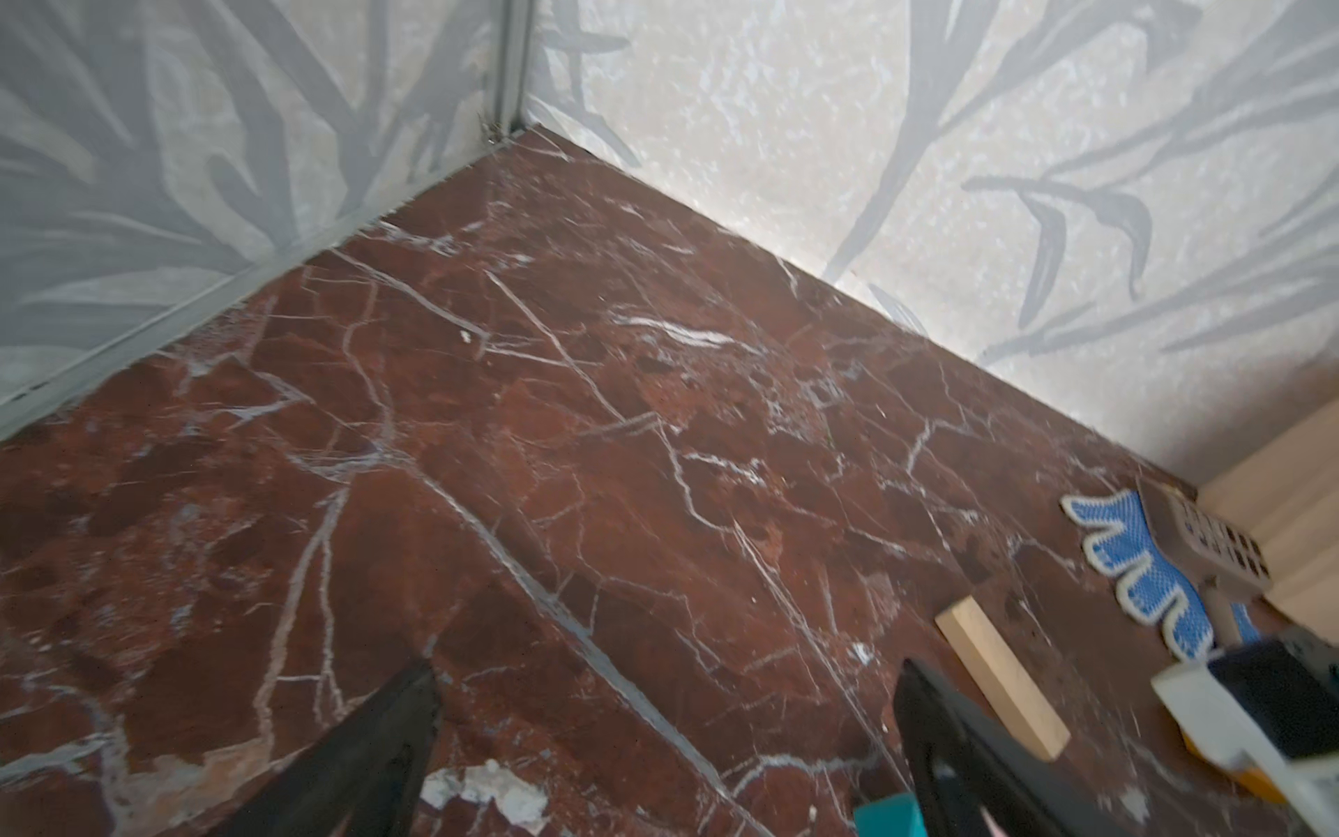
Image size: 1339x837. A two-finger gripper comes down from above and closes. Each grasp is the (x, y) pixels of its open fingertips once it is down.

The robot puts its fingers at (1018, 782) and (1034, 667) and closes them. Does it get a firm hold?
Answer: Yes

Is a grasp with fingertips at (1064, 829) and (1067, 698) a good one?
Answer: No

